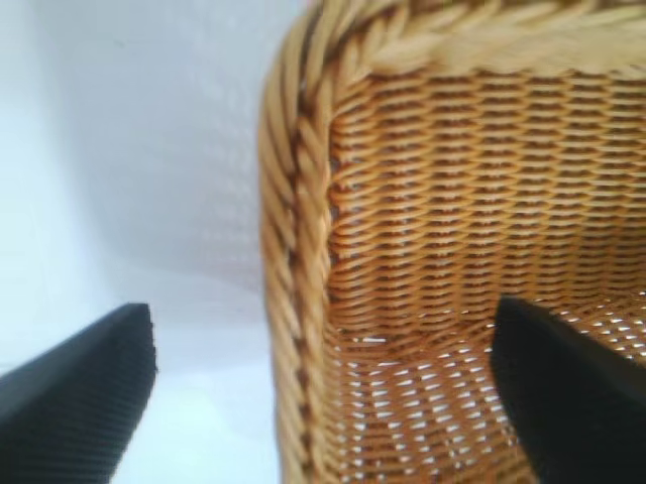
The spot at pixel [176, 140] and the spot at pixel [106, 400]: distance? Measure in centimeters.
12.2 cm.
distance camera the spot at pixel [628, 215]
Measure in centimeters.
24.6 cm.
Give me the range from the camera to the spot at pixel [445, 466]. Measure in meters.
0.210 m.
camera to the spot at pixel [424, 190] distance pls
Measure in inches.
8.5 in.
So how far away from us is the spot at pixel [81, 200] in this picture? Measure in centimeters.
19.5 cm.
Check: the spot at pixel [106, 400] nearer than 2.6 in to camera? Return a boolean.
False
